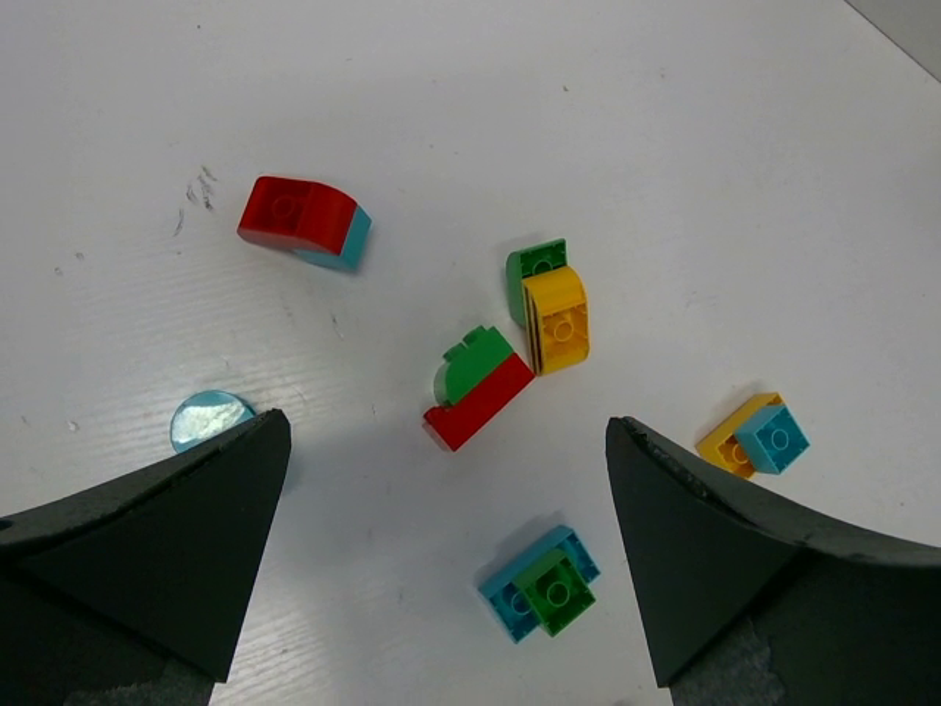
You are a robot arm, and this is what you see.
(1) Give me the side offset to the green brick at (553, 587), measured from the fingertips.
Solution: 5.2 cm right
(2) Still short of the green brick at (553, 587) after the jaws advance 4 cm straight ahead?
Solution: Nope
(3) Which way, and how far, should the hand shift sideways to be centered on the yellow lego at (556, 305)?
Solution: 5.3 cm right
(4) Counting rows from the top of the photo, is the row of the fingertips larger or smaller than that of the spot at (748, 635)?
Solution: Smaller
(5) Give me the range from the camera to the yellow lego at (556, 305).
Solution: 32.4 cm
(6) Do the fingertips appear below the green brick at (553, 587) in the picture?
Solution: Nope
